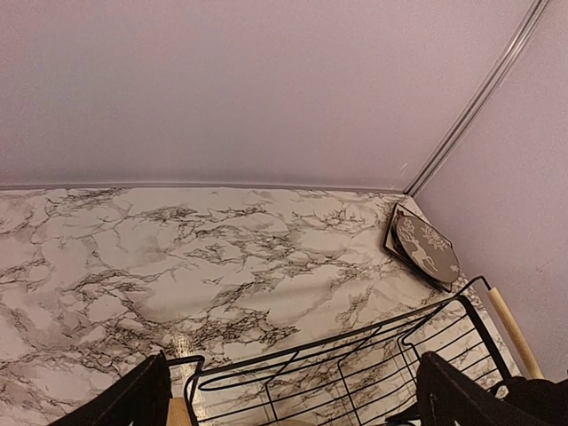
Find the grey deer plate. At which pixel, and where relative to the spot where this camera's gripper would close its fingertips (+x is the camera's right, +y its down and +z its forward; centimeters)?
(426, 248), offset (34.5, 2.0, 60.9)

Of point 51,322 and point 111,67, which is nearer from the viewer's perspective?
point 51,322

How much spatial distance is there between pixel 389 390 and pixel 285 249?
314mm

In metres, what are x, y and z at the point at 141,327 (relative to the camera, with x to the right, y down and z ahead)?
(-0.202, 0.148, 0.357)

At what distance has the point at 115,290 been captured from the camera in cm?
37.5

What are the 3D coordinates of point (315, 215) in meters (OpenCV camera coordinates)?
(0.057, -0.008, 0.656)

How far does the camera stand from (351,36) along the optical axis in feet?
1.528

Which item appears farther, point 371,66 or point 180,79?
point 371,66

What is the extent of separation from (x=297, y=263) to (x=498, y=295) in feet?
1.151

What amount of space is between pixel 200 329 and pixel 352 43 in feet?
1.782

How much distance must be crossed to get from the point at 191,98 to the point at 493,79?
77.3 centimetres

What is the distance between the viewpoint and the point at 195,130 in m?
0.511

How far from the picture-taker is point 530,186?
0.595 metres

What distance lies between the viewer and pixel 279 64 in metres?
0.467

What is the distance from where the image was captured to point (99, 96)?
15.10 inches

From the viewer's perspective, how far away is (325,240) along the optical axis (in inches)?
24.22

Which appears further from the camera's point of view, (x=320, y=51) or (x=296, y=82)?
(x=296, y=82)

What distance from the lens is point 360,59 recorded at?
1.672 ft
